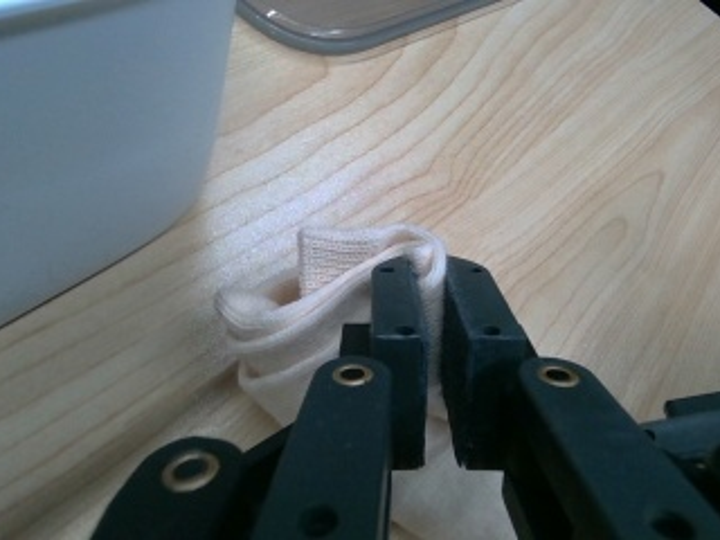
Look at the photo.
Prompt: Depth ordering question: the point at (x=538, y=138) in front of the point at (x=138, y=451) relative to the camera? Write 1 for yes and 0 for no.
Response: 0

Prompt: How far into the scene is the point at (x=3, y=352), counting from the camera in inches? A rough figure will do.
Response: 4 in

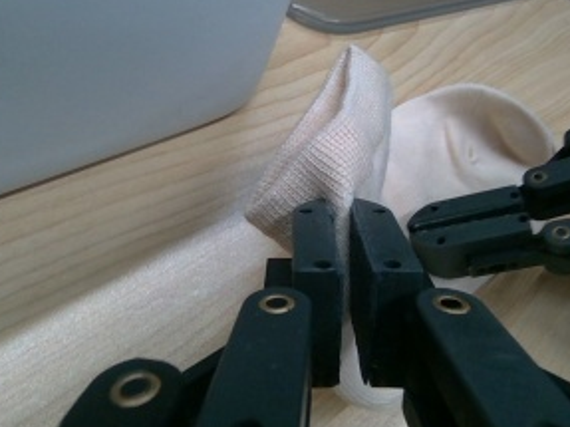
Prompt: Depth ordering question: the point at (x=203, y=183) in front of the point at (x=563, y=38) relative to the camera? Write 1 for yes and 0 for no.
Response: 1

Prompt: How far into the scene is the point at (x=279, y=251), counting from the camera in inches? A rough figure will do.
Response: 6 in

